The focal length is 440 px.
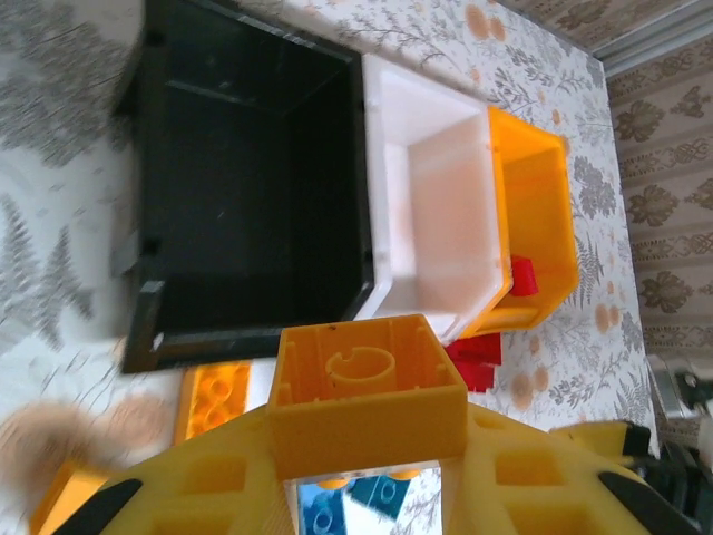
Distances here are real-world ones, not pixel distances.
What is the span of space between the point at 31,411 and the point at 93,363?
1.25 inches

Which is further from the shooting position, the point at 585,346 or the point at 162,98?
the point at 585,346

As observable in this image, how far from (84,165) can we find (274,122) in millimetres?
122

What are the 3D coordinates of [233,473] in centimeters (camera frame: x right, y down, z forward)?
(-2.1, 3.4, 7.2)

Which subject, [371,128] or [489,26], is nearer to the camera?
[371,128]

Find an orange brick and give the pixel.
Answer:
(367, 391)

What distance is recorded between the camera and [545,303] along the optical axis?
401 millimetres

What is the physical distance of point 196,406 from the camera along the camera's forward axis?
0.234 meters

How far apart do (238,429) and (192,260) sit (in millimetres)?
195

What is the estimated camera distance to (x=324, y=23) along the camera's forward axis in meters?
0.343

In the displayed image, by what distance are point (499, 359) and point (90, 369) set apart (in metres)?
0.316

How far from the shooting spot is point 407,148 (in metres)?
0.376

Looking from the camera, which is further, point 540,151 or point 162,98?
point 540,151

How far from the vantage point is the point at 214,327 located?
0.223 metres

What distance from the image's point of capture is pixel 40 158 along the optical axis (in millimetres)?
218

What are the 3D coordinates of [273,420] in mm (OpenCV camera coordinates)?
(-14, 24, 68)

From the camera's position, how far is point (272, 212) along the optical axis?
0.290 meters

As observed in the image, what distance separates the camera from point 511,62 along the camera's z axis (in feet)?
1.693
